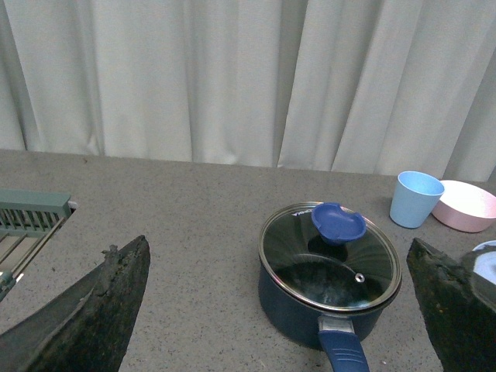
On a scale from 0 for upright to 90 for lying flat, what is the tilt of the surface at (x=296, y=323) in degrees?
4°.
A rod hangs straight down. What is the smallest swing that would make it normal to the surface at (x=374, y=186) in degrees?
0°.
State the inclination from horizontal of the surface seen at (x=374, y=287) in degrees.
3°.
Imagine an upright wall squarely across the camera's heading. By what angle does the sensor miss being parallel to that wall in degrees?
32°.
